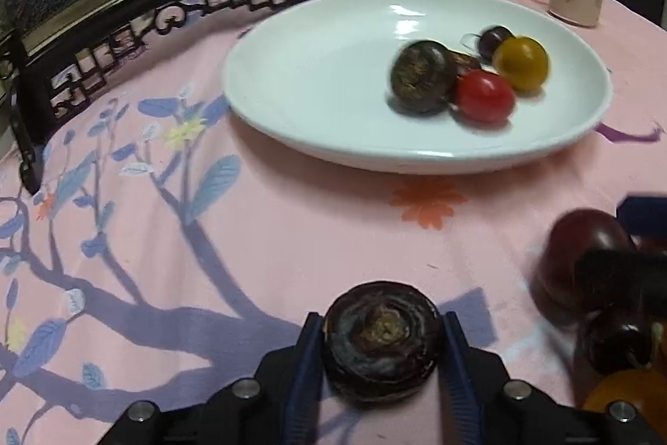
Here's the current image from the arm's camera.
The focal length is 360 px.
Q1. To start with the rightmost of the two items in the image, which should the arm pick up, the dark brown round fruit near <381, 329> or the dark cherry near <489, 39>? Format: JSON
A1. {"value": "the dark cherry"}

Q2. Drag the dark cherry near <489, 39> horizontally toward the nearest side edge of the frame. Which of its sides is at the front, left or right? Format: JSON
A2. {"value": "right"}

